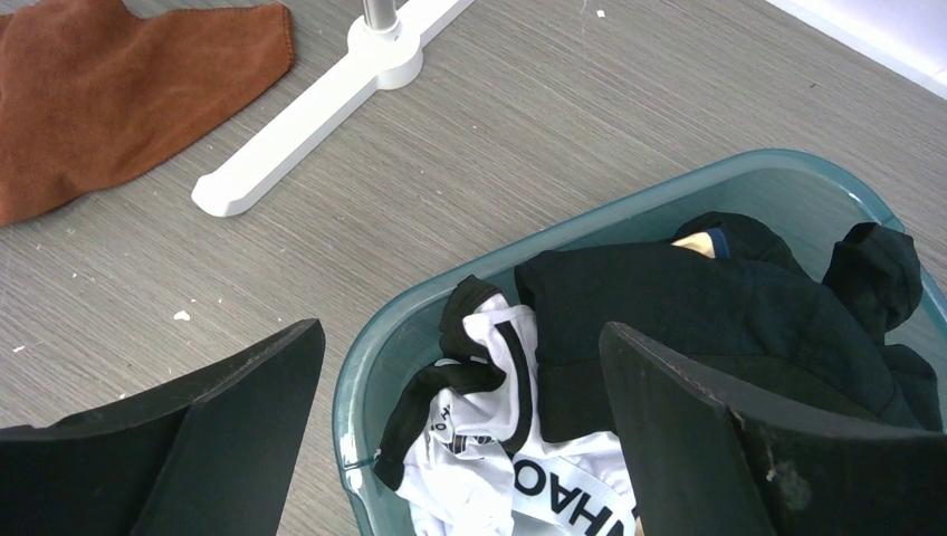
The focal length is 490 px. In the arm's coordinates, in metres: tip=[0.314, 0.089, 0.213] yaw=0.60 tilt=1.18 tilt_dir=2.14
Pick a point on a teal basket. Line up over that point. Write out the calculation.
Teal basket: pixel (784, 187)
Going straight down, the gripper lands at: (442, 373)
Offset right in the picture ≈ 0.222 m
Offset up in the picture ≈ 0.121 m
Picture right, in the arm's axes = (cos(yaw), sin(yaw)) = (cos(0.60), sin(0.60)) = (0.825, 0.565)
Picture up, in the arm's axes = (-sin(yaw), cos(yaw)) = (-0.565, 0.825)
Move = offset right × picture right + offset up × picture up = 0.222 × (0.825, 0.565) + 0.121 × (-0.565, 0.825) = (0.115, 0.225) m
New position = tip + move = (0.314, 0.089) + (0.115, 0.225) = (0.429, 0.314) m
Length of the move = √(0.115² + 0.225²) = 0.253 m
Lined up already (within 0.02 m)? 0.253 ≥ 0.02, so no
